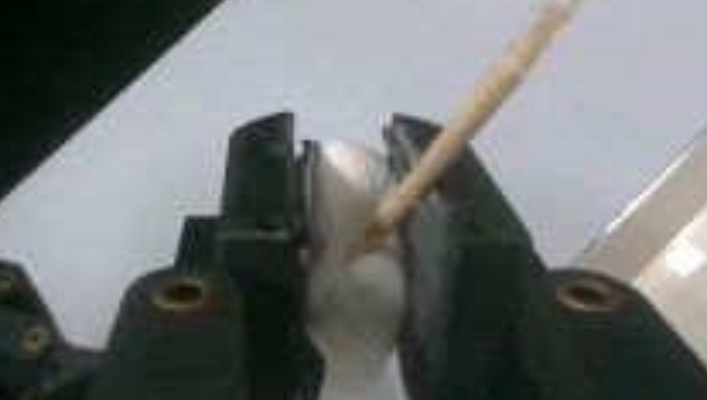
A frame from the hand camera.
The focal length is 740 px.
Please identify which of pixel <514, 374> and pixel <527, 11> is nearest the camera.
Pixel <514, 374>
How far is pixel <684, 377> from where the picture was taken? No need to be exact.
7cm
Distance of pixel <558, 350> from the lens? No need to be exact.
7cm
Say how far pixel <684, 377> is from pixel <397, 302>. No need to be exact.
3cm
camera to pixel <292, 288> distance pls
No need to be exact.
8cm
